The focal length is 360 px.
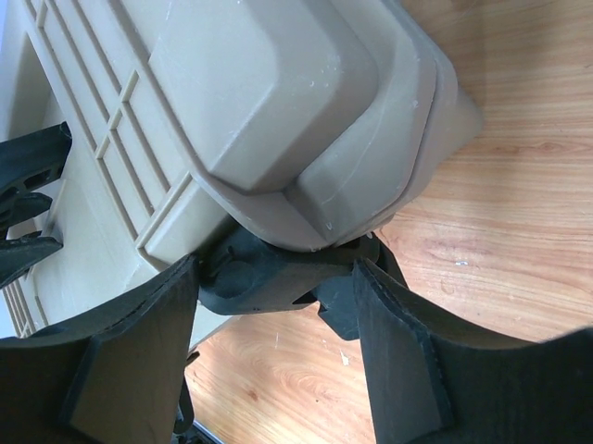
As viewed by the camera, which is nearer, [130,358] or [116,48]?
[130,358]

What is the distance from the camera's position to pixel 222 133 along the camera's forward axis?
0.10 meters

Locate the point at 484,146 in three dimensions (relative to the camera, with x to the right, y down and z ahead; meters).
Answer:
(0.132, -0.051, 0.248)

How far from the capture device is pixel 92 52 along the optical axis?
13.6cm

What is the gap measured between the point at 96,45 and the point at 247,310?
114 mm

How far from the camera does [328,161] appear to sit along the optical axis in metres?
0.11

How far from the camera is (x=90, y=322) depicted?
3.22 inches

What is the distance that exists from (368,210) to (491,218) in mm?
186

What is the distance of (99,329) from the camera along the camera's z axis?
0.251 feet

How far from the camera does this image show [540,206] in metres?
0.23

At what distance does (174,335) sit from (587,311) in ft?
0.83

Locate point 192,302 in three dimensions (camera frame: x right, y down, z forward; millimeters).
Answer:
(-37, 30, 132)

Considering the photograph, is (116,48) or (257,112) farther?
(116,48)

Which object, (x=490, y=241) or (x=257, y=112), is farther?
(x=490, y=241)

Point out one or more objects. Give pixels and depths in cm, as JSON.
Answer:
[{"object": "side latch", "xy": [259, 277], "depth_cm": 11.5}]

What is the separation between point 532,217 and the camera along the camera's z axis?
23.7 cm

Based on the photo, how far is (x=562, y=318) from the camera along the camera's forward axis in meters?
0.24
